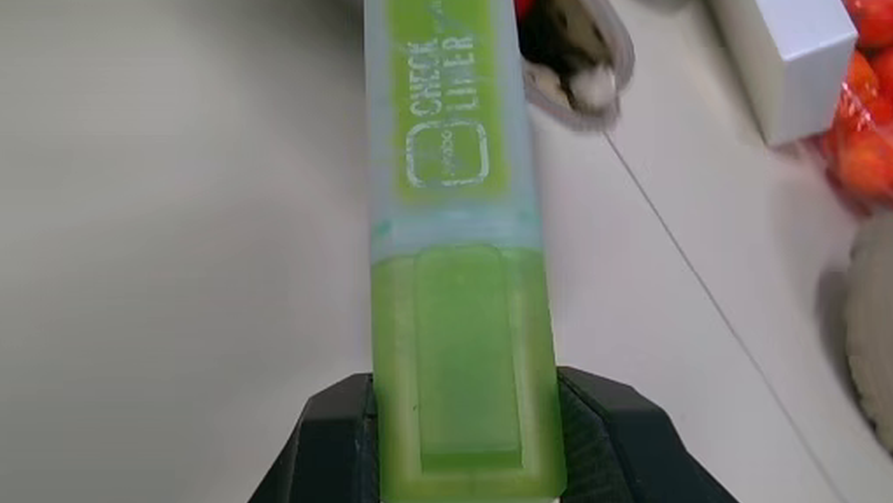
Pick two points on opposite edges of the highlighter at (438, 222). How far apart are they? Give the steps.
Real size ≈ 2.4 cm
Endpoints: (371, 226), (540, 216)
Apparent size = sqrt((540 - 371)^2 + (226 - 216)^2) = 169 px
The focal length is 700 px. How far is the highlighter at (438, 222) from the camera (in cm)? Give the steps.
Distance from the camera = focal length * real size / apparent size = 700 * 2.4 / 169 = 9.9 cm
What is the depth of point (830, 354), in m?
0.33
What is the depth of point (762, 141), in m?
0.39
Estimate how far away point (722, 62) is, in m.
0.39
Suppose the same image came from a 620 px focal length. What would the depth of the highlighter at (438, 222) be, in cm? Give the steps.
Distance from the camera = focal length * real size / apparent size = 620 * 2.4 / 169 = 8.8 cm
